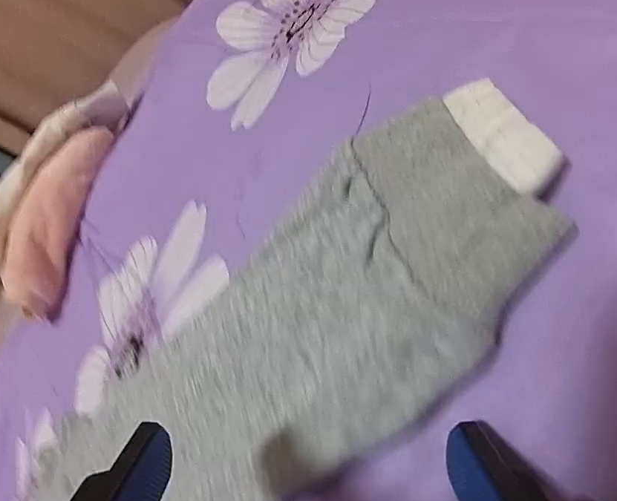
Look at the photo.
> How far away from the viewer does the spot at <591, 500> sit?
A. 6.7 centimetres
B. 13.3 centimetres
A.
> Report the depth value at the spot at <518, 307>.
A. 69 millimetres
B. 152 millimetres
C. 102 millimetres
C.
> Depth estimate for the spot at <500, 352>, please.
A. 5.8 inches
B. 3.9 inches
B.
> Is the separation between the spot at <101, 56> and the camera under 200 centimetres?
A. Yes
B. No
A.
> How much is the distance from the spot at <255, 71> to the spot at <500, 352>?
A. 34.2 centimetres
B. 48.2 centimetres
A.
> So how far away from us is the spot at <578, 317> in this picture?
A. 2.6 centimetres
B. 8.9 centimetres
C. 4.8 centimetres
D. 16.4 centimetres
B.
